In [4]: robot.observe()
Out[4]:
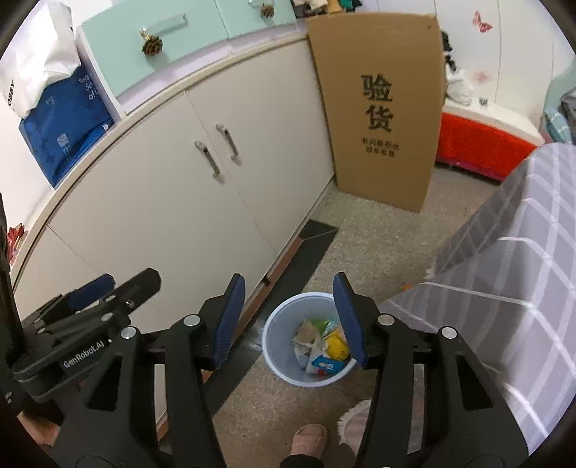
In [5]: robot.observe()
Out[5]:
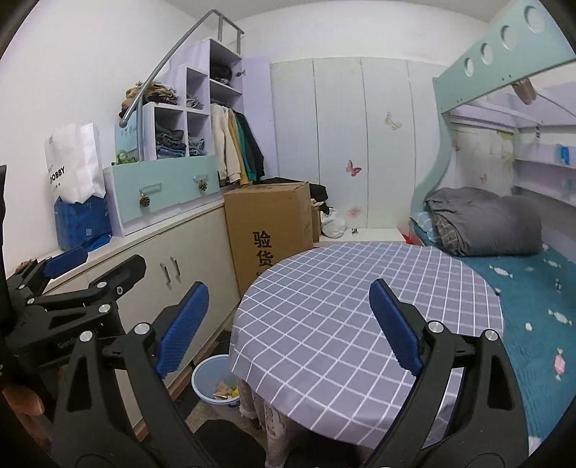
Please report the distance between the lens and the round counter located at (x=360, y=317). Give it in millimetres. Approximately 355mm
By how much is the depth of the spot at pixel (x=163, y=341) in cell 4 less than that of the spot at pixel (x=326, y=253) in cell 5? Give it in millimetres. 572mm
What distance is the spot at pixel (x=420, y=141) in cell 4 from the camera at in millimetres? Approximately 662mm
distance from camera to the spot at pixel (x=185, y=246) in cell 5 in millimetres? Approximately 962mm
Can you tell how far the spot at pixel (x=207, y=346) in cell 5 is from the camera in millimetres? Approximately 1067mm
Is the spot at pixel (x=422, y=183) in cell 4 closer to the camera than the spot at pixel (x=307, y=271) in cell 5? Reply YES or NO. NO
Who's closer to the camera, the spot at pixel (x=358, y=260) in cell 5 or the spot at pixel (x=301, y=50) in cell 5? The spot at pixel (x=358, y=260) in cell 5
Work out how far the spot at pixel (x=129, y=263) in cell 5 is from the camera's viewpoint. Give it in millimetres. Approximately 125mm
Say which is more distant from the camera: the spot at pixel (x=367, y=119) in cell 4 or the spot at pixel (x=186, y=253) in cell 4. The spot at pixel (x=367, y=119) in cell 4
